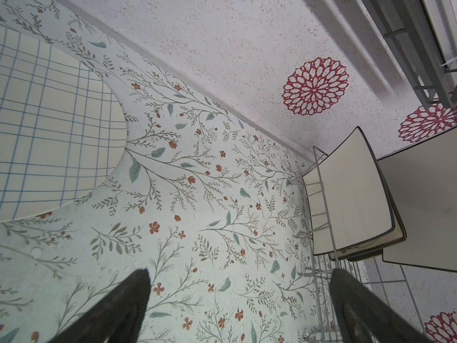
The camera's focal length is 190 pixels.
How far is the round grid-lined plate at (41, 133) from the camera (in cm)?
27.9
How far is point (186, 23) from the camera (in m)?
0.405
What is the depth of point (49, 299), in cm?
20.5
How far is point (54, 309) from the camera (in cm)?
20.5
